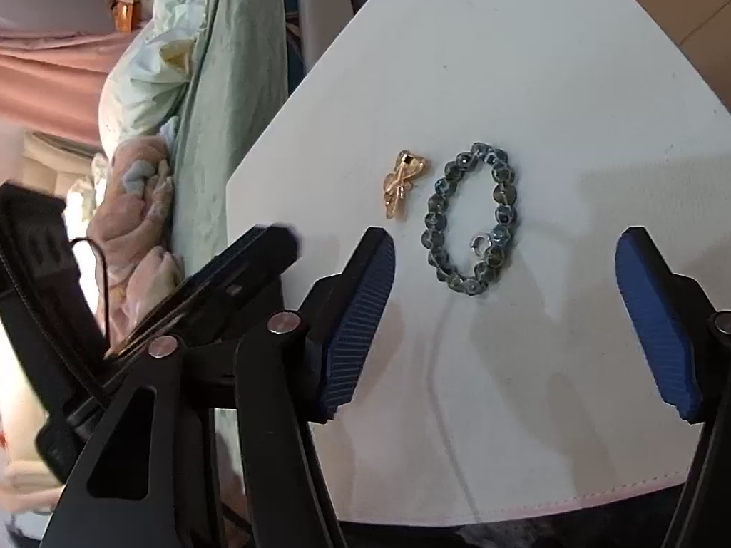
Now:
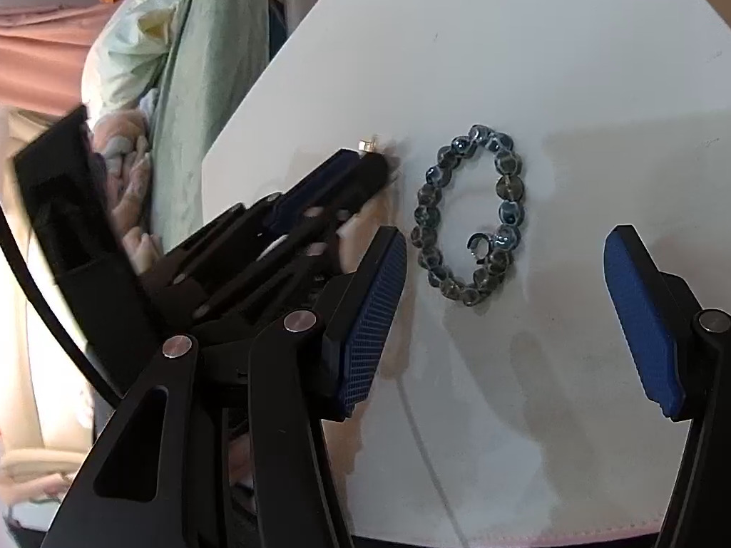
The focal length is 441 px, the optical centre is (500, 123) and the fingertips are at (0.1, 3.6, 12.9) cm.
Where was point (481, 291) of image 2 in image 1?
[480, 282]
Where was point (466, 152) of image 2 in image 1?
[468, 166]
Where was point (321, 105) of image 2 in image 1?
[340, 134]
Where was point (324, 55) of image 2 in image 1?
[342, 87]
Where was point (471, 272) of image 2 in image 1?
[472, 266]
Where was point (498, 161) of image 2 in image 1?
[495, 171]
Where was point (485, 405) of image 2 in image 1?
[488, 386]
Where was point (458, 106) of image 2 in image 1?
[461, 124]
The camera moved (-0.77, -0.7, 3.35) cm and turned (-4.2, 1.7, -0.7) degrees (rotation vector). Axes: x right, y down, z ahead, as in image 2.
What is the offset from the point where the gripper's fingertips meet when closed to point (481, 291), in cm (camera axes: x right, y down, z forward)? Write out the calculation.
Same point in image 1: (480, 282)
Lens distortion: small
Without the rotation = (480, 282) rotated by (4.2, -1.7, 0.7) degrees = (466, 246)
Shift in y = 246 - 291 = -45 px
Pixels from centre = 246 - 123 = 123 px
Depth = (focal length · move down - pixels from centre · move ahead) / shift = (441 · (-0.7) - 123 · 3.35) / (-45) = (-308.7 - 412.05) / (-45) = -720.75 / (-45) = 16.0 cm
Right of the camera ≈ -0.7 cm
Down from the camera ≈ 6.4 cm
From the fingertips = (right, down, depth) - fingertips = (-0.7, 6.4, 16.0) - (0.1, 3.6, 12.9) = (-0.8, 2.8, 3.1) cm
Would the fingertips close on that exact spot? no
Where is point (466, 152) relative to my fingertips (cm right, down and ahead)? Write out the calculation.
Same point in image 1: (468, 166)
Lens distortion: small
Without the rotation = (468, 166) rotated by (4.2, -1.7, 0.7) degrees = (455, 133)
Shift in y = 133 - 152 = -19 px
Pixels from centre = 133 - 123 = 10 px
Depth = (focal length · move down - pixels from centre · move ahead) / shift = (441 · (-0.7) - 10 · 3.35) / (-19) = (-308.7 - 33.5) / (-19) = -342.2 / (-19) = 18.0 cm
Right of the camera = (x - centre x) · depth / focal length = (466 - 500) · 18.0 / 441 = -1.4 cm
Down from the camera = (y - centre y) · depth / focal length = (152 - 123) · 18.0 / 441 = 1.2 cm
From the fingertips = (right, down, depth) - fingertips = (-1.4, 1.2, 18.0) - (0.1, 3.6, 12.9) = (-1.5, -2.4, 5.1) cm
Would the fingertips close on that exact spot? no
